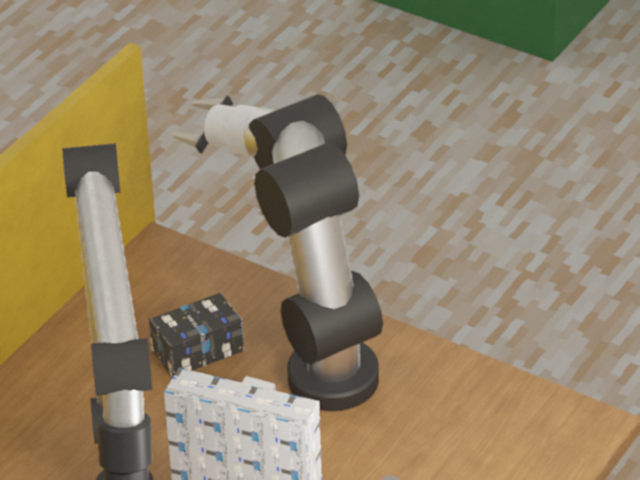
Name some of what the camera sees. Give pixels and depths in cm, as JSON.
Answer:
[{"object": "box", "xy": [196, 334], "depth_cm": 379.3}]

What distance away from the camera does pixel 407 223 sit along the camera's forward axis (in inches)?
204.82

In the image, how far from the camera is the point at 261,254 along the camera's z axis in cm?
513.9

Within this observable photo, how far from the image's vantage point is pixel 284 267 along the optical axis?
5.107m

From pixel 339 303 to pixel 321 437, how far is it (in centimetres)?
20.2

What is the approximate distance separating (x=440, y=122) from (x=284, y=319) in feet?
5.879

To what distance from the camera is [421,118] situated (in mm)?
5468

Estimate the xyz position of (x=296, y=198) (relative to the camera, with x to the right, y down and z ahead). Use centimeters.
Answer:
(-3.3, -5.8, 356.9)

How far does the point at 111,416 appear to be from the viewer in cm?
310.9

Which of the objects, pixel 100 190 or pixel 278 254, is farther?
pixel 278 254

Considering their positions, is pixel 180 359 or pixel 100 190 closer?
pixel 100 190

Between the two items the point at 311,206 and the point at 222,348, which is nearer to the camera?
the point at 311,206

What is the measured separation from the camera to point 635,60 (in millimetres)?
5609

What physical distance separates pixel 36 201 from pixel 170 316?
0.867ft

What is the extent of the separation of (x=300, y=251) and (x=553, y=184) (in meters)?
1.732

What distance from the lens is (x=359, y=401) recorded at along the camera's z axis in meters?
3.752

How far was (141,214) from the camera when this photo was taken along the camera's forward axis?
406.4 cm

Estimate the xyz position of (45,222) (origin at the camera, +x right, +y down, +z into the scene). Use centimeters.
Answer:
(-41.1, -2.6, 382.2)
